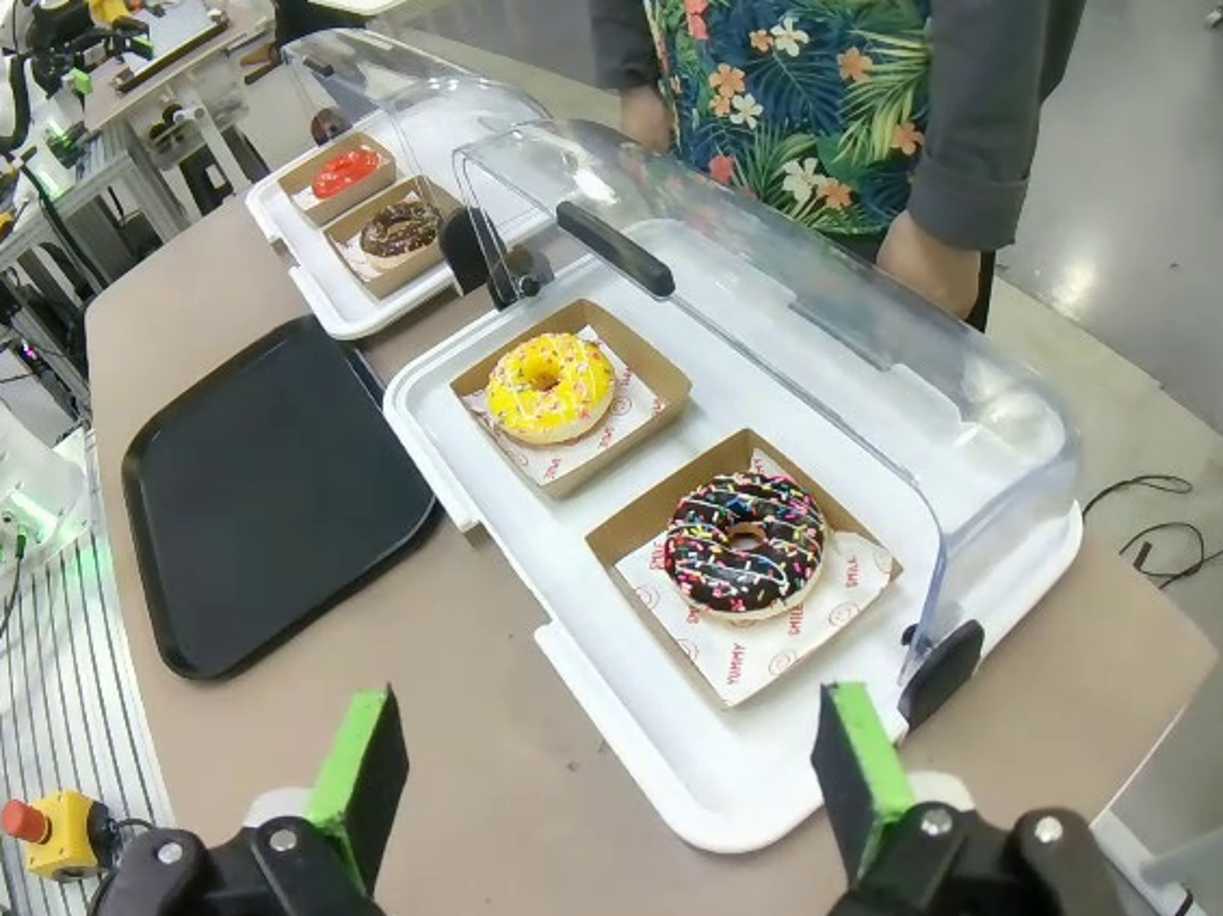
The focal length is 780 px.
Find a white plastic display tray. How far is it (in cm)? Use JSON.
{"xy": [724, 776], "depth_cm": 38.6}
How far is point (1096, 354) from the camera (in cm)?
143.3
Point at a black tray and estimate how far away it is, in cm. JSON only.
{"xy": [278, 494], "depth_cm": 61.6}
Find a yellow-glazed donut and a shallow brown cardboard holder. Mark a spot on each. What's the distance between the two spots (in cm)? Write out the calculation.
Yellow-glazed donut: at (550, 386), depth ≈ 57.4 cm
Shallow brown cardboard holder: at (581, 315), depth ≈ 61.3 cm
Difference in the image plane ≈ 6.5 cm
Depth difference = 61.3 − 57.4 = 3.9 cm
Straight-line distance = √(difference in the image plane² + depth difference²) = √(6.5² + 3.9²) = 7.6 cm
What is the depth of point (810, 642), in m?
0.415
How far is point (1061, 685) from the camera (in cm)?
36.3
